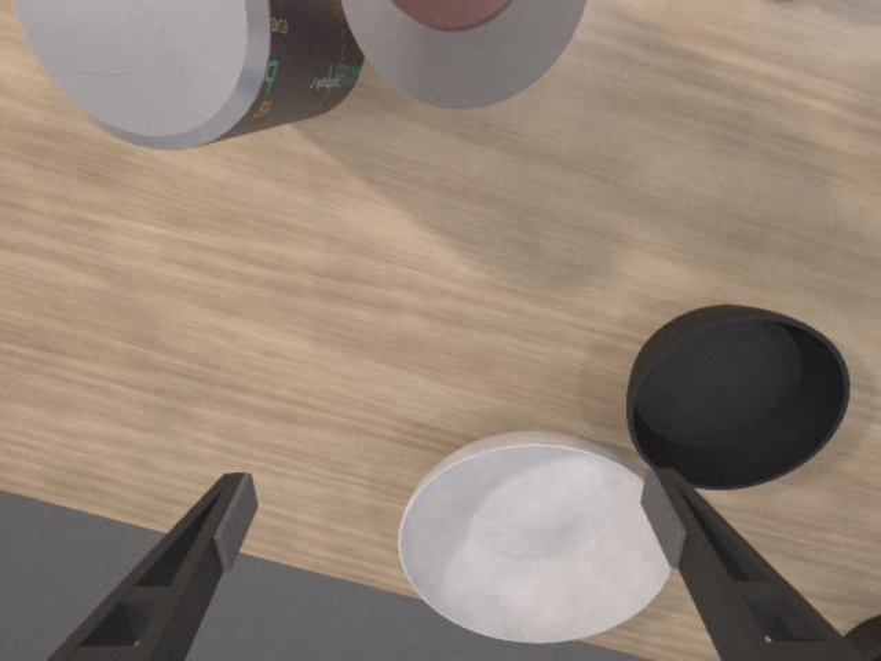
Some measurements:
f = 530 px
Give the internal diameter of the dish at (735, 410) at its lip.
9.9 cm
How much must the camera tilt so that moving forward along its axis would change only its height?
26°
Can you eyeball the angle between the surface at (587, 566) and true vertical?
50°
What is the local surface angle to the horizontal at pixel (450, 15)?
0°
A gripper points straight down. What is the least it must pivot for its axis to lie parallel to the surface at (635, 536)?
44°
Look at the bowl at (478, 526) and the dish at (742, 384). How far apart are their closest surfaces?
0.6 cm
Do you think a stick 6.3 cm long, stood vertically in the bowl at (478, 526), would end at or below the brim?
no
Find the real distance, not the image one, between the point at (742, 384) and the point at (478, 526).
18.2 cm
